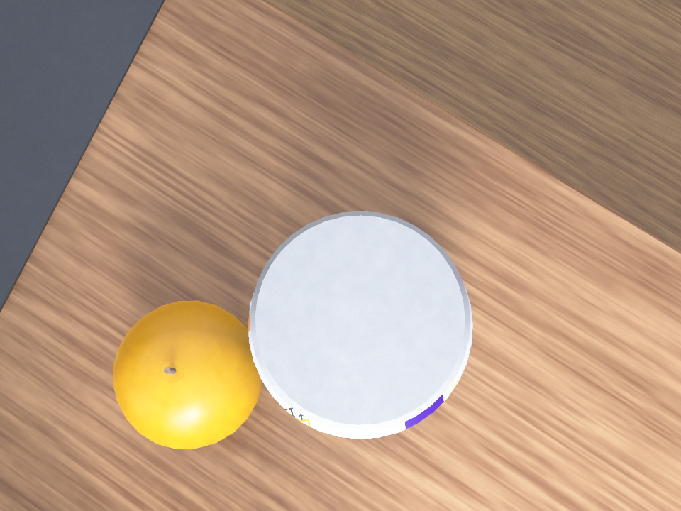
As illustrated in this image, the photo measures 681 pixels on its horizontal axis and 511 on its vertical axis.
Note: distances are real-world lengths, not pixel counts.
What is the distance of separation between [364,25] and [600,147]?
37.9cm

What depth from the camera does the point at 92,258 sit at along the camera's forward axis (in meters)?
0.382

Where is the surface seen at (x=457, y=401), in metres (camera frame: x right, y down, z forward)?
(0.053, 0.066, 0.365)

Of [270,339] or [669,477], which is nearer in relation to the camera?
[270,339]

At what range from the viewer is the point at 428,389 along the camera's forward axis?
0.258 metres

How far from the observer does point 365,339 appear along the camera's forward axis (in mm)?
261

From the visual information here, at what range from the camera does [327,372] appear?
26.0 centimetres

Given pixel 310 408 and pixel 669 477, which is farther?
pixel 669 477

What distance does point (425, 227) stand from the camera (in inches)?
14.95

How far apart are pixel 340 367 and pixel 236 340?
0.262ft

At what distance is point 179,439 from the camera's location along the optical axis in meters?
0.322

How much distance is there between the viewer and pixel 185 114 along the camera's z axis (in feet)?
1.291

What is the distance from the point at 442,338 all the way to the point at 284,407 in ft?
0.198

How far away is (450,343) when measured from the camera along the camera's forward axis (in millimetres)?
260

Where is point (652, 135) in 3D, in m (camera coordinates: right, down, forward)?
(0.438, -0.169, 1.132)

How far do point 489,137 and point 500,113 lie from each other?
78.6 cm

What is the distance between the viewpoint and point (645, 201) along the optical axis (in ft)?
3.660

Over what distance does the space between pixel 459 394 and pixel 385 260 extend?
12.3cm

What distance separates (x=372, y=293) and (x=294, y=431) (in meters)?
0.125

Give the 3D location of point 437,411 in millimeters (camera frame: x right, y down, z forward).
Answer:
(44, 70, 364)
